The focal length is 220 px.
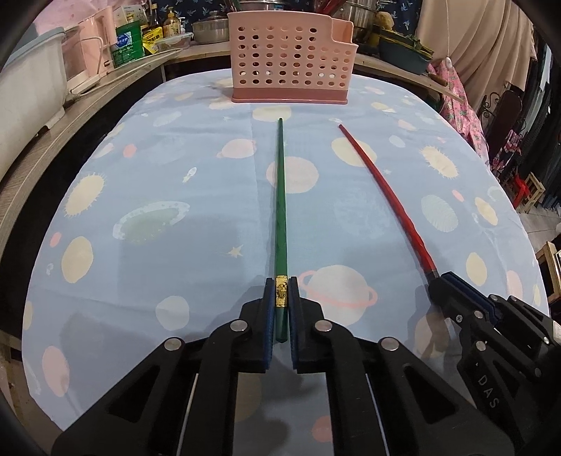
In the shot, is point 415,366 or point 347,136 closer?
point 415,366

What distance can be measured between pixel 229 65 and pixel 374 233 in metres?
0.66

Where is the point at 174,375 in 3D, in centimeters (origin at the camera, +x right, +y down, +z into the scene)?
(-3.3, 4.5, 4.9)

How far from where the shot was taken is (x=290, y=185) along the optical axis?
182 millimetres

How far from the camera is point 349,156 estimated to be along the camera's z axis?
0.21m

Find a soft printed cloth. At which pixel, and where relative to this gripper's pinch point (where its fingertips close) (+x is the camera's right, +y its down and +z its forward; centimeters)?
(175, 175), offset (-10.3, -8.5, 5.6)

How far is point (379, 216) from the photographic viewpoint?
16.9 cm

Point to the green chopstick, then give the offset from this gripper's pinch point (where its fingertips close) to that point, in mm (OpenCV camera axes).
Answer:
(281, 224), offset (0, -37, 26)

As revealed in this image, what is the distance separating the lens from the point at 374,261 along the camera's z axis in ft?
0.48

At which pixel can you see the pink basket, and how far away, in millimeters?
[290,66], 243 millimeters

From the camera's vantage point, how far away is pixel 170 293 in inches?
4.93

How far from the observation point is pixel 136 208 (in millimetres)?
162

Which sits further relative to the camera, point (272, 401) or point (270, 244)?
point (270, 244)

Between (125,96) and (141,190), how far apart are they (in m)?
0.36

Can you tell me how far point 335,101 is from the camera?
29.6cm

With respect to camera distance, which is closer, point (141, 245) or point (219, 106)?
point (141, 245)

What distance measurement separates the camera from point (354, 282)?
13.6cm

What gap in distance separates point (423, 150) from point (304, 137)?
0.568 feet

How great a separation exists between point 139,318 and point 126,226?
0.270 ft

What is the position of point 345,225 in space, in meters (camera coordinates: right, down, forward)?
(0.049, -0.001, 0.161)
